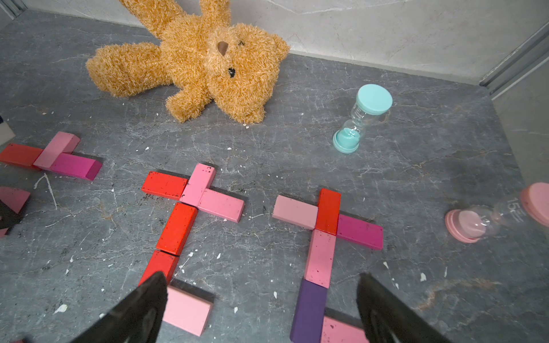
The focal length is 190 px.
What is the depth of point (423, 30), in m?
0.38
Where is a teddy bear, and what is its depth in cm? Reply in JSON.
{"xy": [218, 60], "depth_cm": 27.6}
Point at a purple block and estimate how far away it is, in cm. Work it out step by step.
Position in the image: (304, 315)
Edges: (295, 310), (323, 315)
Size in pixels = √((323 − 295)² + (315 − 310)²) = 28 px
Actual size ≈ 3.3 cm
Depth = focal length × actual size / size in pixels = 190 × 3.3 / 28 = 22.4 cm
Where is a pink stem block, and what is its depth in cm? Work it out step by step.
Position in the image: (216, 204)
Edges: (201, 198), (242, 212)
Size in pixels = √((242 − 201)² + (212 − 198)²) = 43 px
Actual size ≈ 6.1 cm
Depth = focal length × actual size / size in pixels = 190 × 6.1 / 43 = 27.0 cm
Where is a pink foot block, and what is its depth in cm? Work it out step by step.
Position in the image: (292, 211)
Edges: (274, 206), (316, 218)
Size in pixels = √((316 − 274)² + (218 − 206)²) = 44 px
Actual size ≈ 6.0 cm
Depth = focal length × actual size / size in pixels = 190 × 6.0 / 44 = 25.9 cm
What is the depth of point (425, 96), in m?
0.39
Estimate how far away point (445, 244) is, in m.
0.27
